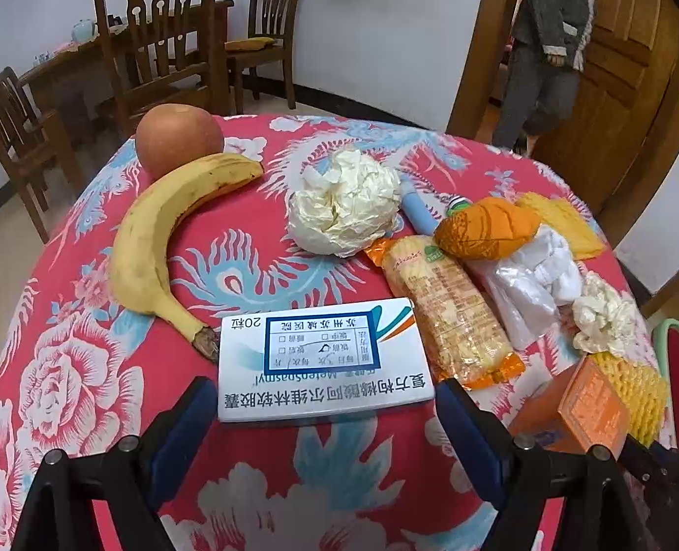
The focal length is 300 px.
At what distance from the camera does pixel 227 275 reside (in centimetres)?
16.9

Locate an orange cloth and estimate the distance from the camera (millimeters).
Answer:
(483, 228), 147 millimeters

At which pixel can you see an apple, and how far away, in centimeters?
(178,139), 18.4 centimeters

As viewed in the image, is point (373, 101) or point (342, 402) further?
point (373, 101)

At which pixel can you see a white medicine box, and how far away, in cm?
(316, 361), 11.8 cm

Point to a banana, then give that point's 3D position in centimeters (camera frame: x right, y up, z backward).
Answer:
[148, 257], at (-10.1, 1.1, -13.8)

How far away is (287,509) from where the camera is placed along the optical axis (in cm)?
9.7

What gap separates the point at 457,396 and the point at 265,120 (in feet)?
1.071

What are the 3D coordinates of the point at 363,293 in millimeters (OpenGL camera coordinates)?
(14, -10, -170)

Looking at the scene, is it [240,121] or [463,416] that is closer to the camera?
[463,416]

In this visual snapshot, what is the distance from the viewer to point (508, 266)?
15.7 centimetres

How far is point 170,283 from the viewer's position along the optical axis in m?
0.161

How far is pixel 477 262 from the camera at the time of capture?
0.168m

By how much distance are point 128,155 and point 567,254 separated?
407mm

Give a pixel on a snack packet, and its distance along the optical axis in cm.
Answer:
(453, 311), 14.4 cm

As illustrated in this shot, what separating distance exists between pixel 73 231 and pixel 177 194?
12.3cm

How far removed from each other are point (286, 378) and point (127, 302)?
9.7cm

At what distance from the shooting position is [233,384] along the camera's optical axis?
0.111 metres

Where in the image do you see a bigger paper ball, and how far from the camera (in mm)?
(345, 203), 158 mm

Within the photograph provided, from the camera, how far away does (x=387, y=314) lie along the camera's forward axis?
0.131 metres

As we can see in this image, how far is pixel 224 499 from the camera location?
96 mm

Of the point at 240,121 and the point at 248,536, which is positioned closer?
the point at 248,536

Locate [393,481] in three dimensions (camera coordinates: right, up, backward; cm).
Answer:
(2.5, -9.0, -10.9)
